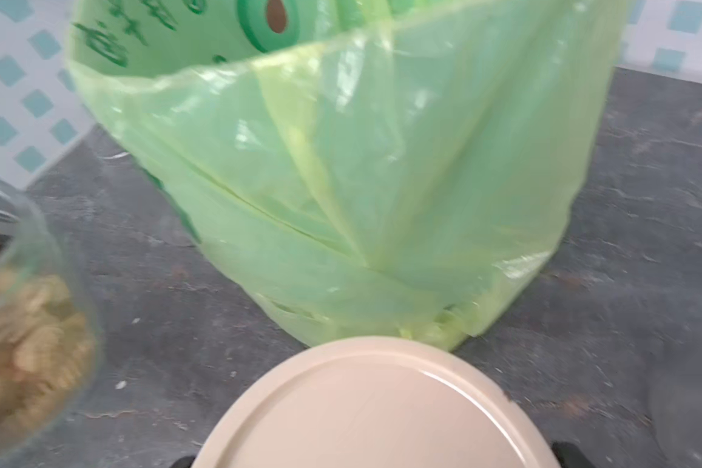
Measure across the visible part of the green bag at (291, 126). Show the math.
Physical size ≈ 18.8 cm
Edge pixels: (105, 126), (596, 126)
Size in the image = 596 − 105 = 491 px
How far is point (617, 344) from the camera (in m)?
0.315
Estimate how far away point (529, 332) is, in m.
0.331
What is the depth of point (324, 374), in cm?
9.8
